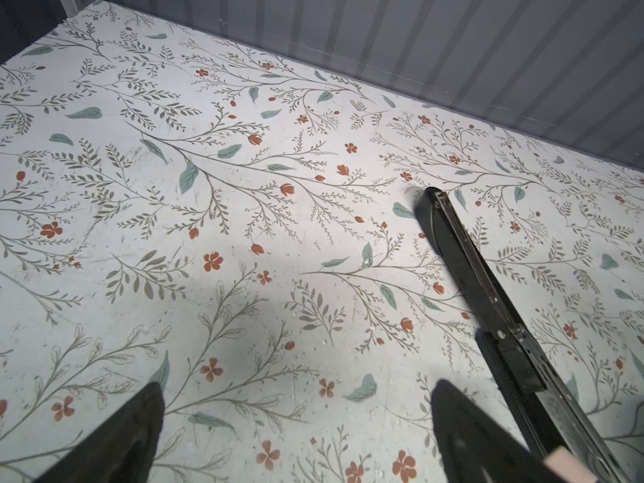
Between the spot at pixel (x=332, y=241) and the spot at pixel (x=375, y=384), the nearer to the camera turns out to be the spot at pixel (x=375, y=384).
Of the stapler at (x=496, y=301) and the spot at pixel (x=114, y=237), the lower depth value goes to the spot at pixel (x=114, y=237).
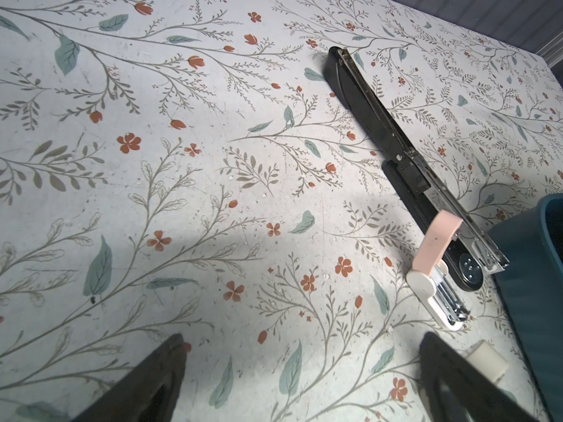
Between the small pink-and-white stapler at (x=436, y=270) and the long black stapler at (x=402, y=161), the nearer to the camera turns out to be the small pink-and-white stapler.
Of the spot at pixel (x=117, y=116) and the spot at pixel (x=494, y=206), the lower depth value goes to the spot at pixel (x=117, y=116).
